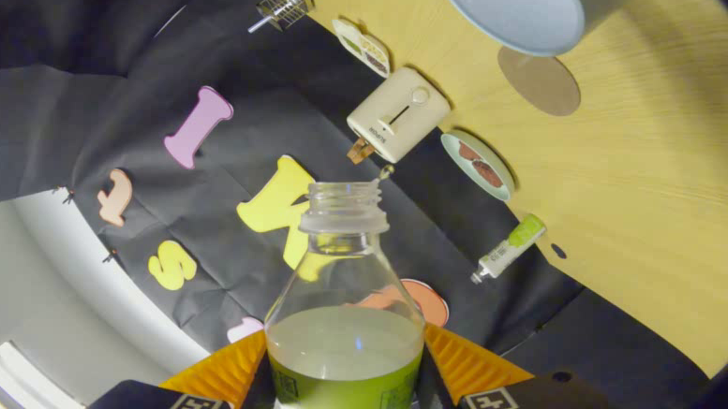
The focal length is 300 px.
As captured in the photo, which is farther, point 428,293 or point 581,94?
point 428,293

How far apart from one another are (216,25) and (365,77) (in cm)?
54.2

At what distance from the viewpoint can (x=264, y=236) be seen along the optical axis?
944mm

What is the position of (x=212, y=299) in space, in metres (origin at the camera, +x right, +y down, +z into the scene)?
(-0.590, 0.433, 1.026)

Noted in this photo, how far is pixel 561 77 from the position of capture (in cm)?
23.1

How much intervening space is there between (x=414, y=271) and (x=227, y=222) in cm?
64.1

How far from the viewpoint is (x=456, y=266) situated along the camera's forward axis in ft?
2.954

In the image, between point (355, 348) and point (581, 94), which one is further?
point (581, 94)

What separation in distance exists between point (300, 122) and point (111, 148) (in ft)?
2.744

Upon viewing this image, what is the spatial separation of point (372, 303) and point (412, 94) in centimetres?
44.9

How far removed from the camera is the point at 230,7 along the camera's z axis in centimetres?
69.0

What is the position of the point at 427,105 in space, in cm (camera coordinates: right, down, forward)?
(10.9, -19.1, 47.7)

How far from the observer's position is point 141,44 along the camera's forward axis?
0.679 metres

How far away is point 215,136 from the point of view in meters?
0.851

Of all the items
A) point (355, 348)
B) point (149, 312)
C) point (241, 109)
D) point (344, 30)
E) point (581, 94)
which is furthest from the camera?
point (149, 312)

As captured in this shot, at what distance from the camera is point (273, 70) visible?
0.774m

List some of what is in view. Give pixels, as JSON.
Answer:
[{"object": "worktop", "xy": [676, 229]}]

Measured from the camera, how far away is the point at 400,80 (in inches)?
18.34
